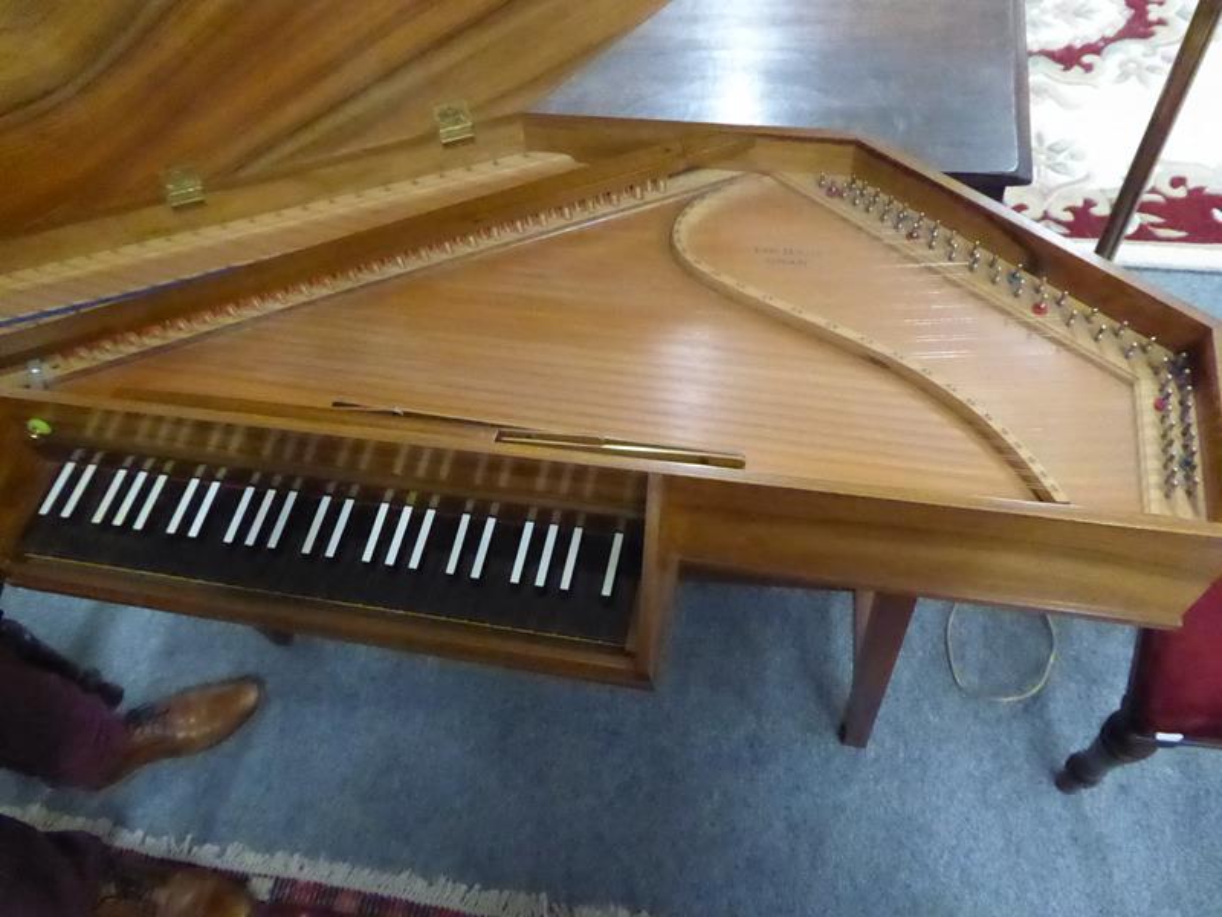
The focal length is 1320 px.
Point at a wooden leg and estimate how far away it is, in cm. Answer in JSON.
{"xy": [872, 659], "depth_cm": 176.8}
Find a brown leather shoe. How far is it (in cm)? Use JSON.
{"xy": [188, 722], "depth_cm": 204.3}
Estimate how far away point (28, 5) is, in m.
1.426
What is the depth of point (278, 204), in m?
1.690
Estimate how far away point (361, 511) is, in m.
1.593
